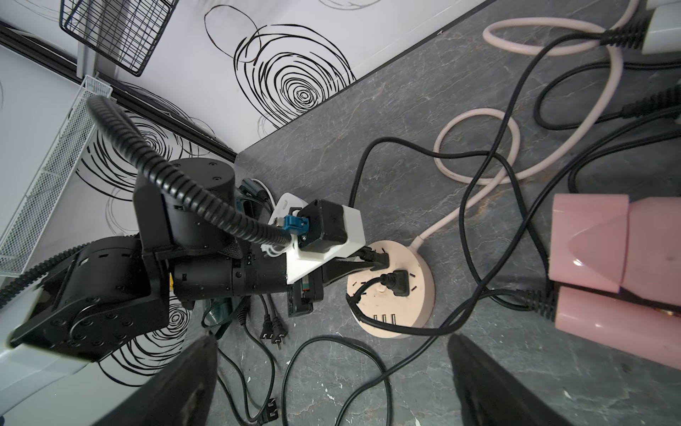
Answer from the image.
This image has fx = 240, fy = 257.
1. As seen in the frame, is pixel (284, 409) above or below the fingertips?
below
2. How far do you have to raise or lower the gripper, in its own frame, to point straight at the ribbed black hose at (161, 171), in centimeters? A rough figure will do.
up 6 centimeters
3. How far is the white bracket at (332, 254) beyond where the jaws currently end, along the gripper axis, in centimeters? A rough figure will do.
approx. 9 centimeters
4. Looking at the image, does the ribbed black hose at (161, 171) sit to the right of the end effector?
no
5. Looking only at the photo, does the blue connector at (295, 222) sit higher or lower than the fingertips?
higher
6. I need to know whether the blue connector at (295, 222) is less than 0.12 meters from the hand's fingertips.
yes
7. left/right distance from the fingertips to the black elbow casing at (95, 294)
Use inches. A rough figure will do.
left 7 inches
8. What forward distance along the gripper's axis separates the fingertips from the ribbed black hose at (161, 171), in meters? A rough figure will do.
approx. 0.03 meters
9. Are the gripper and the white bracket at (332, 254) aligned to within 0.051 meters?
yes
